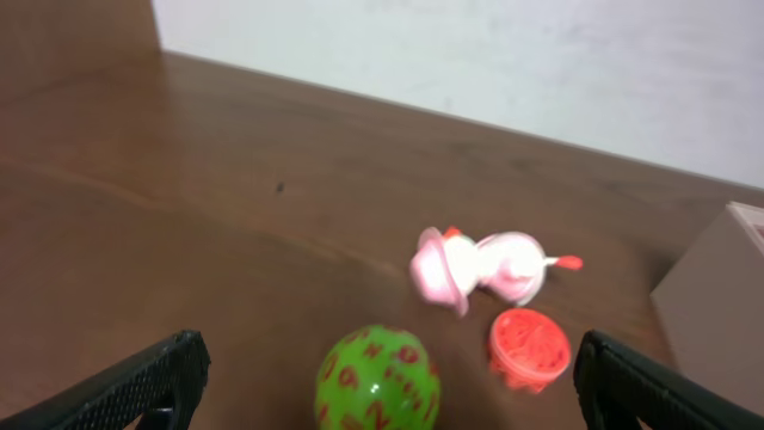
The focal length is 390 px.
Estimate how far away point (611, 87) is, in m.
0.509
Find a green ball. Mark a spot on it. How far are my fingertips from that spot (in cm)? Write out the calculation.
Where the fingertips would meet: pixel (380, 352), depth ≈ 9.5 cm
Green ball: pixel (377, 381), depth ≈ 17.9 cm
Ahead = object depth - fingertip depth = 17.9 - 9.5 = 8.4 cm
Right of the fingertips ≈ -0.2 cm
Down from the fingertips ≈ 4.3 cm
Total distance = sqrt(ahead^2 + right^2 + down^2) = sqrt(8.4^2 + (-0.2)^2 + 4.3^2) = 9.4 cm
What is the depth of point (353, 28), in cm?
55.3
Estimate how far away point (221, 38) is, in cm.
61.7
